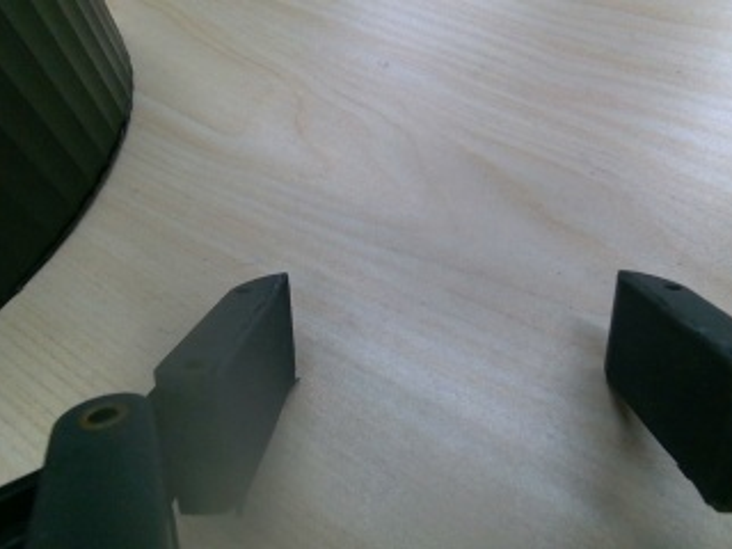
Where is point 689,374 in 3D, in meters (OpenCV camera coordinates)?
(0.046, 0.014, 0.067)

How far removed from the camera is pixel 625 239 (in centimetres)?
11.9

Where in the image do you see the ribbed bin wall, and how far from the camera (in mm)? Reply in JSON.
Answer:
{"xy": [3, 136], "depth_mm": 113}

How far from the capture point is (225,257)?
0.13 m

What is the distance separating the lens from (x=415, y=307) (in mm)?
116

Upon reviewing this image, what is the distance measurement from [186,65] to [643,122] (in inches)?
5.68

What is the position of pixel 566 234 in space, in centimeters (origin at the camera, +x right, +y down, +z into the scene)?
(5.1, -1.0, 12.1)

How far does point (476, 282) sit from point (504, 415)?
0.104 ft

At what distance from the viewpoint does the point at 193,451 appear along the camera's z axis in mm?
67

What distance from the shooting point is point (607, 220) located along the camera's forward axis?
4.81 inches

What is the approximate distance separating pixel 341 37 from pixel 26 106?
95 millimetres

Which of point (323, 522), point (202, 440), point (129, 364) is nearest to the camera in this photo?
point (202, 440)

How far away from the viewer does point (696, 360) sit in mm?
66

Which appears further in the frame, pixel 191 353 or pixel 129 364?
pixel 129 364

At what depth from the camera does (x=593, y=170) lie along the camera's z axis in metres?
0.13

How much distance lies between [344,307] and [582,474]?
62 millimetres

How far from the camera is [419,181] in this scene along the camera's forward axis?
0.13 m

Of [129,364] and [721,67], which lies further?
[721,67]
